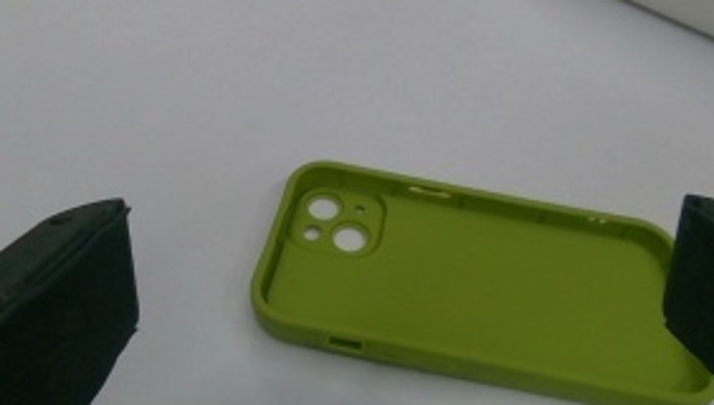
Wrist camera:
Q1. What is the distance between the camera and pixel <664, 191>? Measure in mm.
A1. 250 mm.

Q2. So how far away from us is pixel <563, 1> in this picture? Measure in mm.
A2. 367 mm.

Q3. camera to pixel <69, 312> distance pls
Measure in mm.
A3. 71 mm.

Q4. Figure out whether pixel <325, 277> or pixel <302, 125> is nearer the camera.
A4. Pixel <325, 277>.

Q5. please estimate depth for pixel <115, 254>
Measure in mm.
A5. 82 mm.

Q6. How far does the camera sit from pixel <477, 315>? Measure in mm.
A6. 197 mm.

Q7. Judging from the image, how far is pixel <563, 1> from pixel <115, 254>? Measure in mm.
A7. 364 mm.

